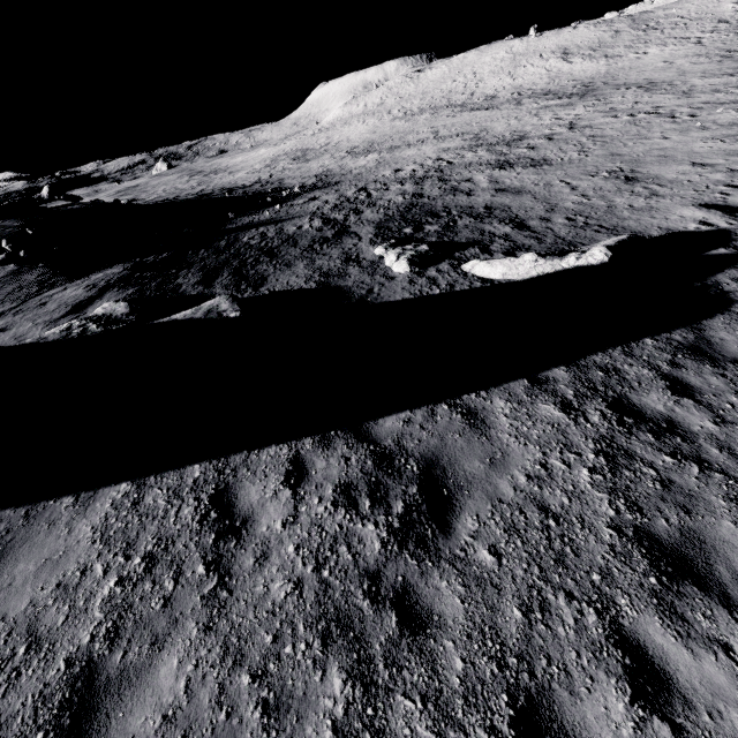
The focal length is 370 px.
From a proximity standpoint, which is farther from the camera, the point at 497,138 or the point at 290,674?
the point at 497,138

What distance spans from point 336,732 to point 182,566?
2.42 meters

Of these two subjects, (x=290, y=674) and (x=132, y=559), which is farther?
(x=132, y=559)

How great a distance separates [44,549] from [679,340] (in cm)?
1015

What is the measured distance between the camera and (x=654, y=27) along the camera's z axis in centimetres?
4678

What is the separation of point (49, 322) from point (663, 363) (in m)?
15.1

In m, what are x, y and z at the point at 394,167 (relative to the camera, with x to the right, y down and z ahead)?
(1.90, -14.76, 27.06)

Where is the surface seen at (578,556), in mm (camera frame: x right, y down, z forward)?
(2198, 1968, 3875)

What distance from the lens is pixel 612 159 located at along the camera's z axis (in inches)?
671

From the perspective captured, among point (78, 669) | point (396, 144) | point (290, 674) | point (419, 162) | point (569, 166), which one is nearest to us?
point (290, 674)

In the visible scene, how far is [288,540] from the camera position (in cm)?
445

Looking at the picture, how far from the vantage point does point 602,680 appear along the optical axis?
10.1 feet

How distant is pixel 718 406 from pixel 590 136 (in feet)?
75.4

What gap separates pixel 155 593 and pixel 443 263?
9.77 metres

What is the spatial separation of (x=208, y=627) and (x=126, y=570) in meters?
1.41

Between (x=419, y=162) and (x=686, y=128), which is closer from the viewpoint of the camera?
(x=686, y=128)

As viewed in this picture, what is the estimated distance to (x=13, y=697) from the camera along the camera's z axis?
3.55m

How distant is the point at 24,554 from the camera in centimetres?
477

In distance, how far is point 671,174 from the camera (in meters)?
13.9

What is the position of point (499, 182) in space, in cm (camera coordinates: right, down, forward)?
(627, -892, 1767)

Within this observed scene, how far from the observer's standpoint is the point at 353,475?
5078 millimetres

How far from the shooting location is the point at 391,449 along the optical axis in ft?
17.6

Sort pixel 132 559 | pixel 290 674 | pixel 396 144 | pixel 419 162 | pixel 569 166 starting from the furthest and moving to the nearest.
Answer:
pixel 396 144 > pixel 419 162 > pixel 569 166 > pixel 132 559 > pixel 290 674
